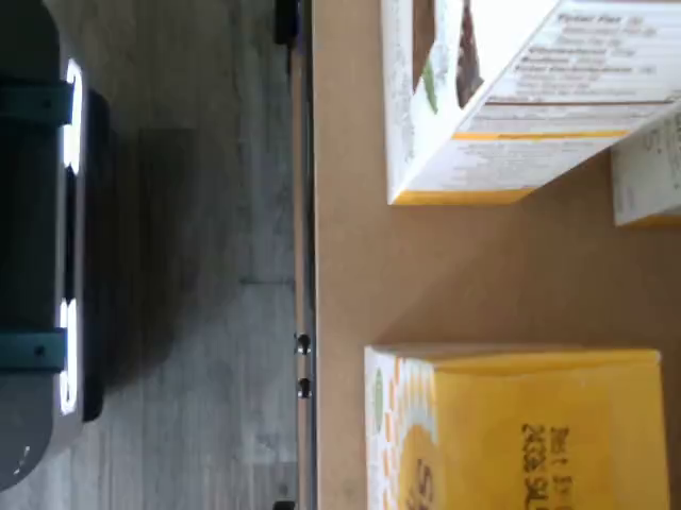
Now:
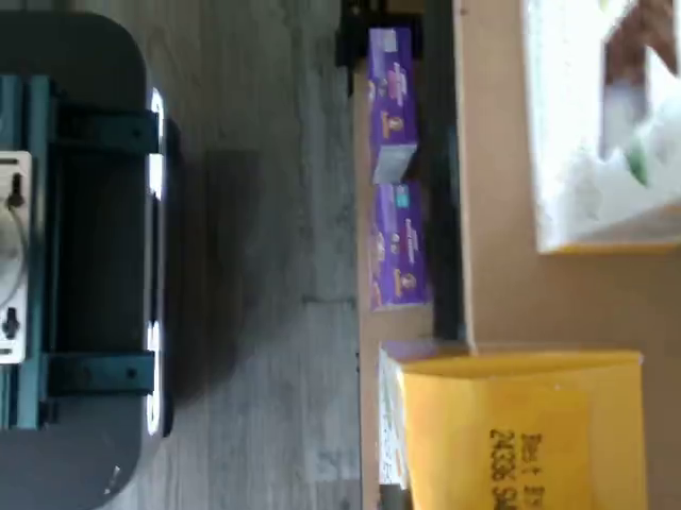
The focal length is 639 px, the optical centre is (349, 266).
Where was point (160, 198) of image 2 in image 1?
[77, 172]
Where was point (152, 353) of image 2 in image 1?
[64, 330]
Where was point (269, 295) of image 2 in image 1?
[206, 277]
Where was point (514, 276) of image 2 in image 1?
[364, 227]
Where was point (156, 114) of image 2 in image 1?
[72, 85]
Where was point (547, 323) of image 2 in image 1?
[396, 275]
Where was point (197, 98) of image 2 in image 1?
[131, 74]
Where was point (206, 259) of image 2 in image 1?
[141, 240]
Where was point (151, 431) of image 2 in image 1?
[66, 411]
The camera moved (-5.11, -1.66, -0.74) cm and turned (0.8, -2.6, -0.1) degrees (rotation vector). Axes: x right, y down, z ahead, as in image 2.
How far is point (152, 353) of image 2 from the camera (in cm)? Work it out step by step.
Match in image 1: (64, 330)
Lens distortion: small
Corrected for the turn = (64, 330) rotated by (-0.8, 2.6, 0.1) degrees = (98, 337)
Shift in x = 98 - 152 = -54 px
Pixels from centre = 98 - 349 = -251 px
Depth = (focal length × move right - pixels from centre × move ahead) / shift = (639 × (-5.11) - (-251) × (-0.74)) / (-54) = (-3265.29 - 185.74) / (-54) = -3451.03 / (-54) = 63.9 cm
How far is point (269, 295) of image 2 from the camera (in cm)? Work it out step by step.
Match in image 1: (206, 277)
Lens distortion: small
Corrected for the turn = (206, 277) rotated by (-0.8, 2.6, 0.1) degrees = (236, 286)
Shift in x = 236 - 269 = -33 px
Pixels from centre = 236 - 349 = -113 px
Depth = (focal length × move right - pixels from centre × move ahead) / shift = (639 × (-5.11) - (-113) × (-0.74)) / (-33) = (-3265.29 - 83.62) / (-33) = -3348.91 / (-33) = 101.5 cm
